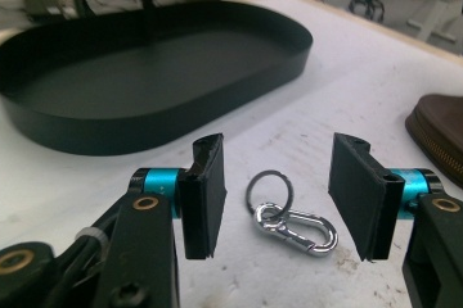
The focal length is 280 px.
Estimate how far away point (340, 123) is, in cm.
24.8
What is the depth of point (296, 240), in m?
0.15
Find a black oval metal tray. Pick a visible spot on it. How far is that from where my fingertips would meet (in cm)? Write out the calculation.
Where the fingertips would meet: at (277, 172), depth ≈ 11.4 cm
Black oval metal tray: at (112, 81), depth ≈ 23.8 cm
Forward = object depth - fingertip depth = 23.8 - 11.4 = 12.4 cm
Right of the fingertips ≈ -13.0 cm
Down from the fingertips ≈ -7.0 cm
Total distance = sqrt(forward^2 + right^2 + down^2) = sqrt(12.4^2 + (-13.0)^2 + (-7.0)^2) = 19.3 cm
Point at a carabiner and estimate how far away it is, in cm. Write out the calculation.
Position in the image: (273, 227)
Edges: (257, 206), (334, 245)
Size in pixels = sqrt((334 - 257)^2 + (245 - 206)^2) = 86 px
Actual size ≈ 4.8 cm
Depth = focal length * actual size / size in pixels = 280 * 4.8 / 86 = 15.6 cm
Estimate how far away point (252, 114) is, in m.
0.24
